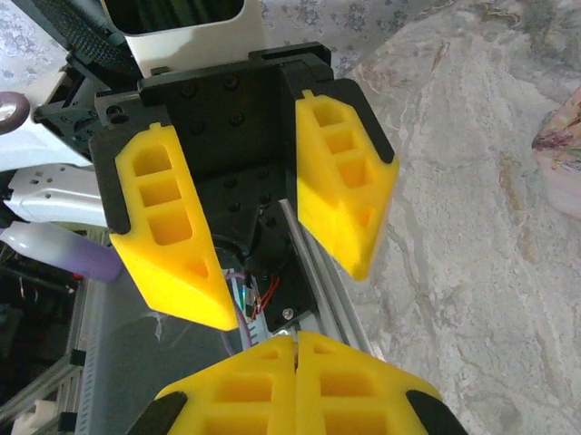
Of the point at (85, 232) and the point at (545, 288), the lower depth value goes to the point at (545, 288).
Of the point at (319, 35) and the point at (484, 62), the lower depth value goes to the point at (484, 62).
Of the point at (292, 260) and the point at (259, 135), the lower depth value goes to the point at (259, 135).
